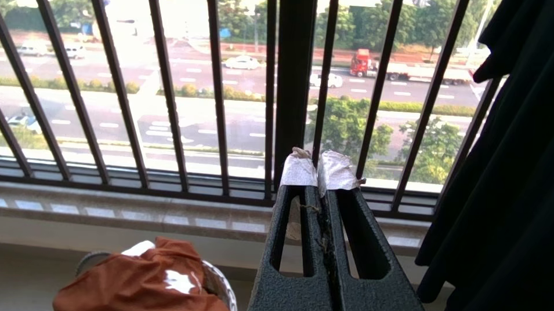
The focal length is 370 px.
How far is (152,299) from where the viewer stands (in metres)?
0.75

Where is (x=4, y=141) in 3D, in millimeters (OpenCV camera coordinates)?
(-839, -44, 1186)

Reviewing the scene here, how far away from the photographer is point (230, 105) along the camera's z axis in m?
1.00

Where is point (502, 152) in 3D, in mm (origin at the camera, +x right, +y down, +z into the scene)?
(268, -4, 443)

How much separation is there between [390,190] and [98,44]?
2.868 ft

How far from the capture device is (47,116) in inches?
42.80

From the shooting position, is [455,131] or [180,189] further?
[180,189]

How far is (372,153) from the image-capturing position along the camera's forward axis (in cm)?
104.4

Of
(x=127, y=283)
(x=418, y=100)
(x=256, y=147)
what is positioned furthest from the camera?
(x=256, y=147)

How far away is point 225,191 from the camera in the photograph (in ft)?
3.74

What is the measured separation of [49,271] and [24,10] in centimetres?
86.3

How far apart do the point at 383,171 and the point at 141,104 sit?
694 millimetres

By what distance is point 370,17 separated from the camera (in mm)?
806

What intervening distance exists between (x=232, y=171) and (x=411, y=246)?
1.890ft

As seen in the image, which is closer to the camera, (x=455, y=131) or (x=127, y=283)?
(x=127, y=283)

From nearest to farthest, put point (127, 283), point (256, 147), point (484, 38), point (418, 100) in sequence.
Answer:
point (484, 38) < point (127, 283) < point (418, 100) < point (256, 147)

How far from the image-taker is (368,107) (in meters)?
0.95

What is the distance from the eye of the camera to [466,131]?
958 mm

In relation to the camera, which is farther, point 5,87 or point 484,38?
point 5,87

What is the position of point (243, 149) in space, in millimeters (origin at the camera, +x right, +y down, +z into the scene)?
(-93, -16, 1109)

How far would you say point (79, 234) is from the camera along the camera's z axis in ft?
4.03

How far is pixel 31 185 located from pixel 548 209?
1.37m

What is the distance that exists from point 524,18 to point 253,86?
622mm
